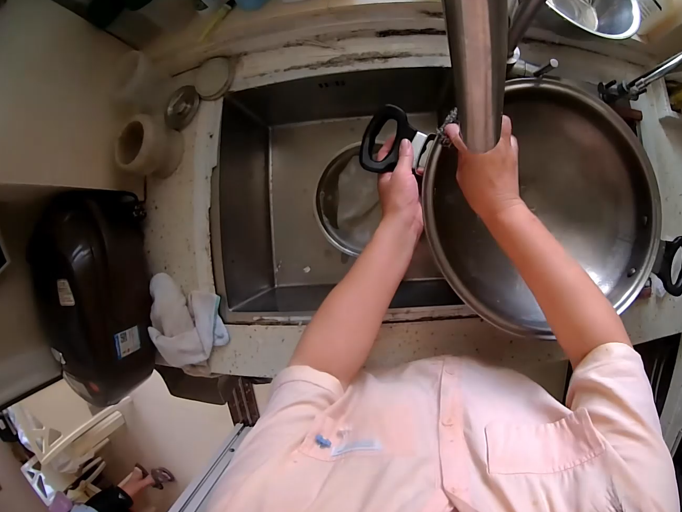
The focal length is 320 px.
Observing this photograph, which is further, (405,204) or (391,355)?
(391,355)

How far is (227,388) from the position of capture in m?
0.742

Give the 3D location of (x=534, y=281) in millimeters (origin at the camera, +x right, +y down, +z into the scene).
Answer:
(195, 26, 284)

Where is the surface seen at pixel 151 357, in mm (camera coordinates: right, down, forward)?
(-361, 182, 504)

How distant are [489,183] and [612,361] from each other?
0.222m

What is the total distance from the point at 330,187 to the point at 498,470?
57.5 centimetres

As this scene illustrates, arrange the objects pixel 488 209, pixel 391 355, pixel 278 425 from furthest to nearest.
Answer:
pixel 391 355
pixel 488 209
pixel 278 425

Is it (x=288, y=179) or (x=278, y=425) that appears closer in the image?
(x=278, y=425)

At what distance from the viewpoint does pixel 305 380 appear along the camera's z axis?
1.051ft

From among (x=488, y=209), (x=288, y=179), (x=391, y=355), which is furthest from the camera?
(x=288, y=179)

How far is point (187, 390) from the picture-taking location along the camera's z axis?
74.0 centimetres

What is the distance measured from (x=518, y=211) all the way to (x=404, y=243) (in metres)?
0.134

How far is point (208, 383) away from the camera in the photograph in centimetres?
71.3

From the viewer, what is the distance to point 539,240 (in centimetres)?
28.2

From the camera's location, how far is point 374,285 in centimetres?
35.2

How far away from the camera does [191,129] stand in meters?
0.520

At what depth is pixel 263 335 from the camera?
20.89 inches

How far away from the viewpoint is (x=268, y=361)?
0.531m

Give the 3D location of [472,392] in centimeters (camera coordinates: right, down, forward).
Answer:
(14.0, 15.2, 31.1)

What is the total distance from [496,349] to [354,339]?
26.2cm

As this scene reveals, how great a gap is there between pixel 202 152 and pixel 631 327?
85.6cm

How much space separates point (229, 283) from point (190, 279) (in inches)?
2.95

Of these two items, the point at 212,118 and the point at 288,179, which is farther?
the point at 288,179
